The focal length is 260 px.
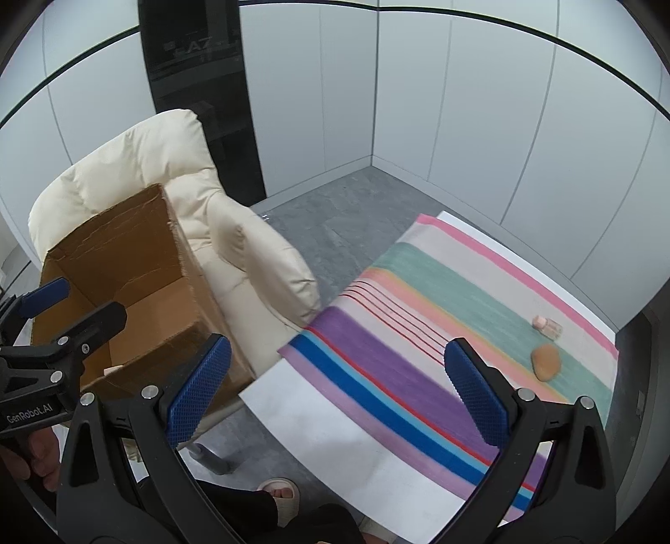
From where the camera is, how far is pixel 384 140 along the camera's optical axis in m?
1.398

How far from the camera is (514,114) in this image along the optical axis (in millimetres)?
730

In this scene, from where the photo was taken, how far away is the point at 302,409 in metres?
0.290

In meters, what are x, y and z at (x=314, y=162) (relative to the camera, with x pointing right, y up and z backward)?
(-0.110, 0.539, -1.295)

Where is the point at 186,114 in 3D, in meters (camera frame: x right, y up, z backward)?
(-0.340, 0.342, -0.444)

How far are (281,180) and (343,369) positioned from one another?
1.098 meters

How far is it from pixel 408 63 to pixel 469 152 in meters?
0.550

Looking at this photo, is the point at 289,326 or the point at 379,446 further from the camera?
the point at 289,326

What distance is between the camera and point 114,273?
362 mm

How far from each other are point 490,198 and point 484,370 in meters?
1.256

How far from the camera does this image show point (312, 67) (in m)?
0.909

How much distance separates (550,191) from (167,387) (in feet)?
4.081

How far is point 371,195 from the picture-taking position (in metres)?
1.365

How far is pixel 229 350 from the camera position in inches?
4.12

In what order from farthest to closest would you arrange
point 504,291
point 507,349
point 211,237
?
point 211,237 > point 504,291 > point 507,349

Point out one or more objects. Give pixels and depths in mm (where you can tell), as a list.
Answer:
- striped cloth (419, 335): 354 mm
- small clear bottle (547, 325)

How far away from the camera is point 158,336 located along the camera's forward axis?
38.1 centimetres

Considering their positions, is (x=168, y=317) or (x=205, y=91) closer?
(x=168, y=317)
